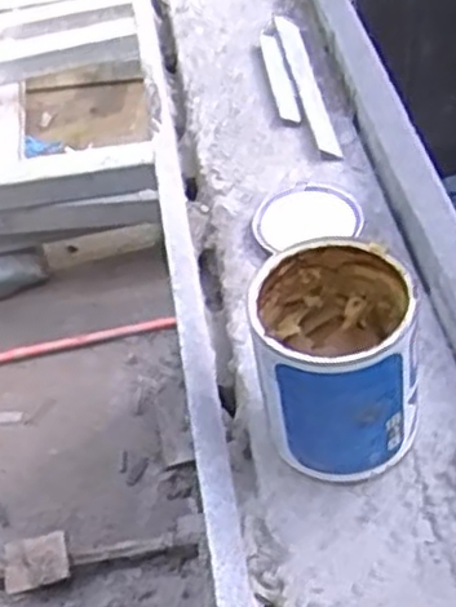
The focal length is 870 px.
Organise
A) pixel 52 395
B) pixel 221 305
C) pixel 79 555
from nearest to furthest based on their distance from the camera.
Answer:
pixel 221 305, pixel 79 555, pixel 52 395

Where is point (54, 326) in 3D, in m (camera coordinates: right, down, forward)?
(-0.432, 0.055, 2.198)

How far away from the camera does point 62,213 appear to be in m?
2.094

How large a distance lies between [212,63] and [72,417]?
4.116 ft

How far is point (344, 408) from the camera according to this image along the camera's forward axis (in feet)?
1.661

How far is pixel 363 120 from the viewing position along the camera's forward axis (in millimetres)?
809

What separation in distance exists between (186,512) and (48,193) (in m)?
0.830

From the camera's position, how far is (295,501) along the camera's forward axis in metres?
0.561

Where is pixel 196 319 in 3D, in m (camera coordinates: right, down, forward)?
(-0.022, 0.011, 0.628)

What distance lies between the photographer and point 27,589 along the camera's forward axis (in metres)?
1.367

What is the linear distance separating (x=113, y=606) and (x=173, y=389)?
0.693 meters

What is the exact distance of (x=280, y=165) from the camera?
31.52 inches

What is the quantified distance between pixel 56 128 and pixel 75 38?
1.105 ft

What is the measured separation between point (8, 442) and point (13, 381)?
0.184m

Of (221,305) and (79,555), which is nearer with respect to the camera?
(221,305)

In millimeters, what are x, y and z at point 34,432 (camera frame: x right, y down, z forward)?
(-434, 287, 1989)

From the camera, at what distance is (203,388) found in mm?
585

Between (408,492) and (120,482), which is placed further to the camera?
(120,482)

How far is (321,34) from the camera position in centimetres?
93.0

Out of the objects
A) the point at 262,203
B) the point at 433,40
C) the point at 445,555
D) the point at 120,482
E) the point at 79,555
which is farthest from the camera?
the point at 120,482

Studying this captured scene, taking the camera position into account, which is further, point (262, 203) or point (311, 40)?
point (311, 40)

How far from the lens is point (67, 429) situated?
2.010 metres

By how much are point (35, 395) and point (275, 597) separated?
1638 millimetres
